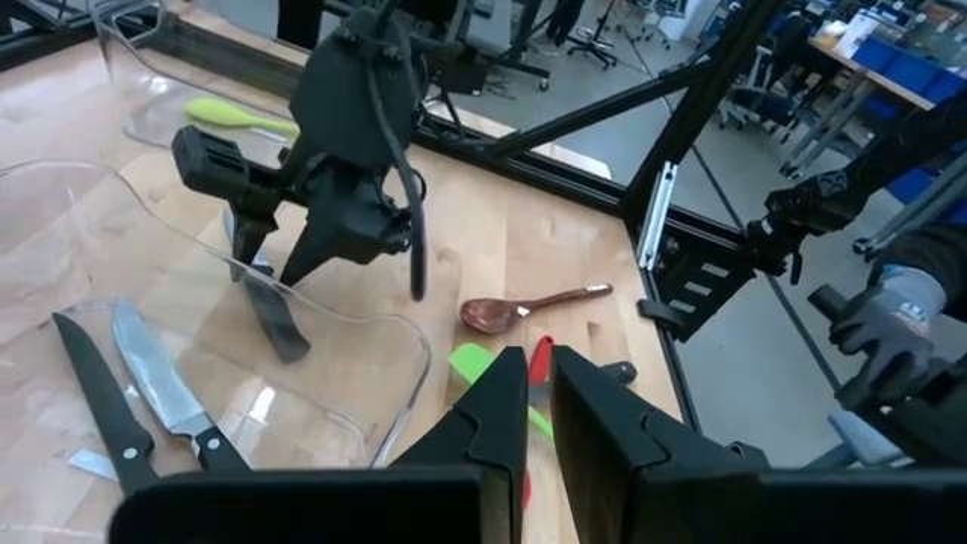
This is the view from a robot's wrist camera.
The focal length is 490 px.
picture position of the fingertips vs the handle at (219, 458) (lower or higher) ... higher
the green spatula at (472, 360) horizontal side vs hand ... left
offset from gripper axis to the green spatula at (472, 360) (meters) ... left: 0.023; down: 0.134
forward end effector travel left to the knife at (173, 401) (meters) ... 0.148
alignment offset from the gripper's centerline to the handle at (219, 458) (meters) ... left: 0.159; down: 0.131
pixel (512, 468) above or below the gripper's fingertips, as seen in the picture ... below
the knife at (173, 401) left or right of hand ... left
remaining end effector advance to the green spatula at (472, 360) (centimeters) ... 23.8
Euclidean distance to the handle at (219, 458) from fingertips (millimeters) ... 239
